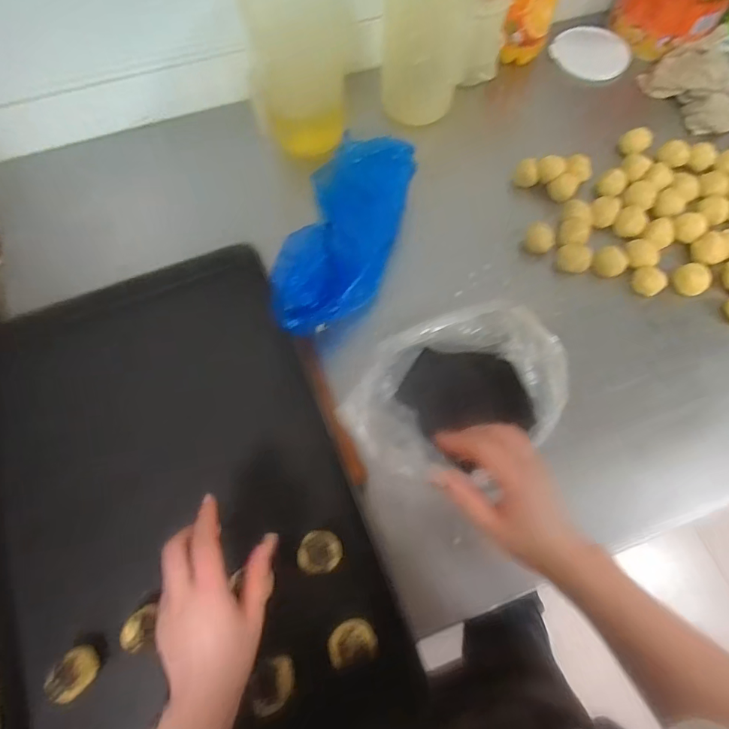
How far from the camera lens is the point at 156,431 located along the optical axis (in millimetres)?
513

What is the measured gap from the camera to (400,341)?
1.667ft

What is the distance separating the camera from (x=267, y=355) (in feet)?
1.994

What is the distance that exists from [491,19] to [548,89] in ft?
0.683

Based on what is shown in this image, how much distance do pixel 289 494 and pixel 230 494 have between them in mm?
71

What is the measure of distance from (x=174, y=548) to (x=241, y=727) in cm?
22.6

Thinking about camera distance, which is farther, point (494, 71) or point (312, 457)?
point (494, 71)

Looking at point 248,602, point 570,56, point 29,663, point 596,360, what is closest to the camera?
point 248,602

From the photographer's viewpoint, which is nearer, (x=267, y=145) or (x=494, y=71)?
(x=267, y=145)

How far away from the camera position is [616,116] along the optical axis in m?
0.818

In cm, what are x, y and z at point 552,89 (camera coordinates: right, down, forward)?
(34.8, -50.8, 85.2)

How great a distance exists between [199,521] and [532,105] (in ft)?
2.962

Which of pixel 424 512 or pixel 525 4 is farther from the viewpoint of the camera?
pixel 525 4

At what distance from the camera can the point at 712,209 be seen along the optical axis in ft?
2.207

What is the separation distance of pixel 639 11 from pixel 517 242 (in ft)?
1.747

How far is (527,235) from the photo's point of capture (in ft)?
2.203

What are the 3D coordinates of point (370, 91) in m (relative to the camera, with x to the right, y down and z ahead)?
(0.010, -0.463, 0.780)

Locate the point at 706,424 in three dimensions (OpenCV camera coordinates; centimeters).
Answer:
(46.7, 8.2, 62.9)

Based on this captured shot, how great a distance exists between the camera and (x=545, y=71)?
0.852 metres

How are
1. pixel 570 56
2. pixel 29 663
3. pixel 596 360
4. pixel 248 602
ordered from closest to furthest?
1. pixel 248 602
2. pixel 29 663
3. pixel 596 360
4. pixel 570 56

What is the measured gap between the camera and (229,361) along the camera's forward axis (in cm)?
58.1

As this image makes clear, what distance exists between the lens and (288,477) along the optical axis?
1.879 feet

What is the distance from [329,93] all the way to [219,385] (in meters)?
0.450
